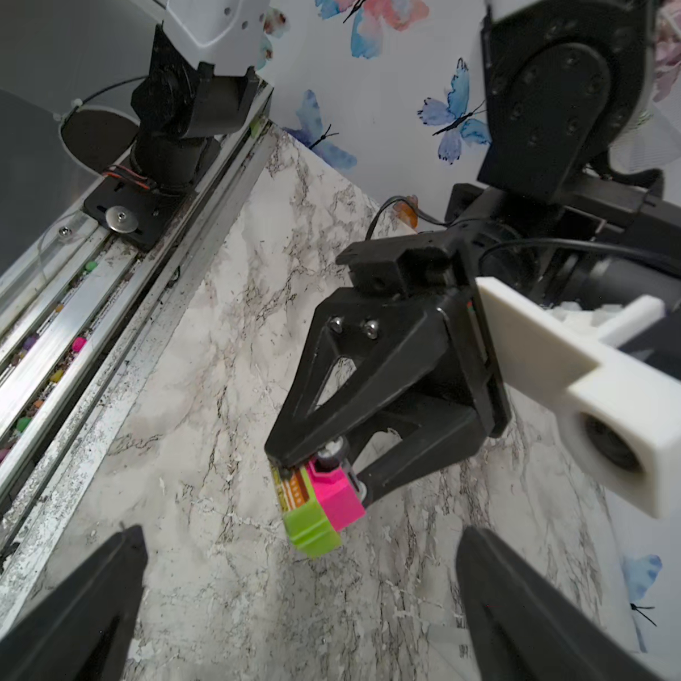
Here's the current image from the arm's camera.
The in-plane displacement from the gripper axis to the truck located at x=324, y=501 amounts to 0.011 m right and 0.021 m down.
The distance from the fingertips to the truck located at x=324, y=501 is 0.042 m.
